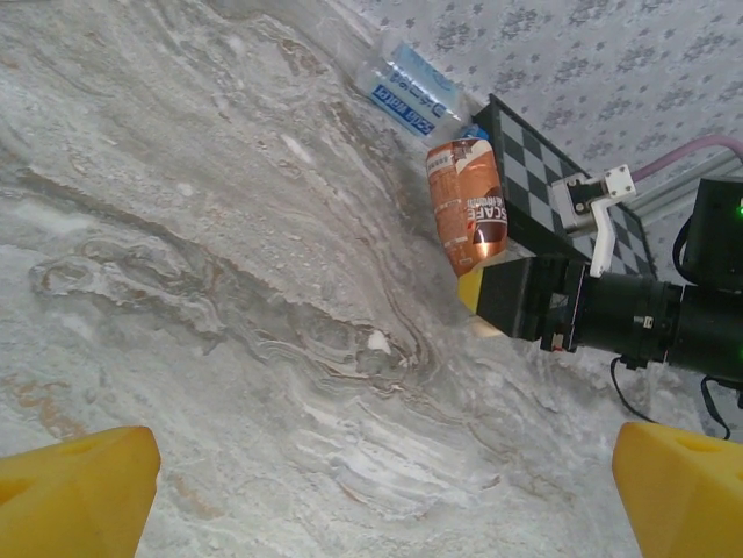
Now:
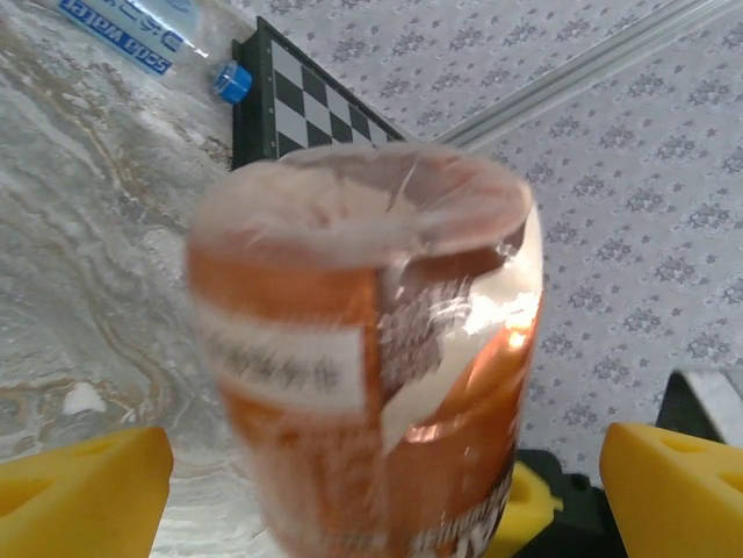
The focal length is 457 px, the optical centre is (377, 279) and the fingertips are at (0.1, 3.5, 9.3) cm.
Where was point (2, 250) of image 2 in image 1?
[340, 237]
